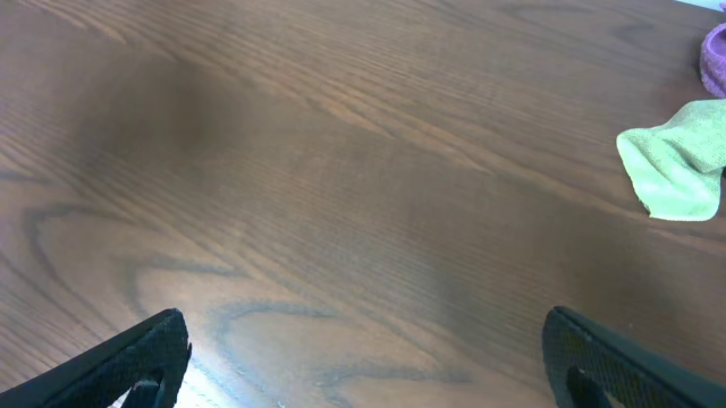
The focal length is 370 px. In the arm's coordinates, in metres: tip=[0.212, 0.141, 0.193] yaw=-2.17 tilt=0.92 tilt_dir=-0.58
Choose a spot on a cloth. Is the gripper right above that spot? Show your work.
Cloth: pixel (674, 152)
Spot straight below the gripper: (365, 378)
Offset right in the image ~ 0.275 m
Offset up in the image ~ 0.181 m
Image right, in the arm's axes = (cos(yaw), sin(yaw)) = (cos(-2.17), sin(-2.17)) = (-0.564, -0.826)
Image up, in the arm's axes = (-sin(yaw), cos(yaw)) = (0.826, -0.564)
Move = offset right * image right + offset up * image up = 0.275 * (-0.564, -0.826) + 0.181 * (0.826, -0.564) = (-0.006, -0.329) m
Target = tip + move = (0.212, 0.141) + (-0.006, -0.329) = (0.206, -0.188) m
Distance to move = sqrt((-0.006)**2 + (-0.329)**2) = 0.329 m
Lined up (within 0.02 m)? 0.329 >= 0.02, so no
